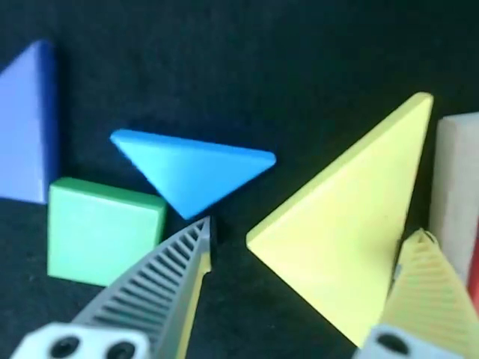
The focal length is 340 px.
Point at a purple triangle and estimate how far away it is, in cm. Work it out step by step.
Position in the image: (31, 126)
Edges: (28, 46), (28, 201)
Size in the image = 201 - 46 = 155 px
Physical size ≈ 4.4 cm
Distance = focal length * physical size / size in the image = 340 * 4.4 / 155 = 9.7 cm
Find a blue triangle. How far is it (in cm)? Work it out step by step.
Position in the image: (191, 168)
Edges: (182, 217), (194, 139)
Size in the image = sqrt((194 - 182)^2 + (217 - 139)^2) = 79 px
Physical size ≈ 2.4 cm
Distance = focal length * physical size / size in the image = 340 * 2.4 / 79 = 10.3 cm
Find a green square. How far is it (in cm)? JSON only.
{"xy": [101, 229], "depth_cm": 10.3}
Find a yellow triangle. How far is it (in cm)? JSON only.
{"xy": [352, 239], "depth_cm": 10.4}
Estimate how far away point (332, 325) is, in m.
0.127
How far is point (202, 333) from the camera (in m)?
0.129
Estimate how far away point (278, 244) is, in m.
0.105
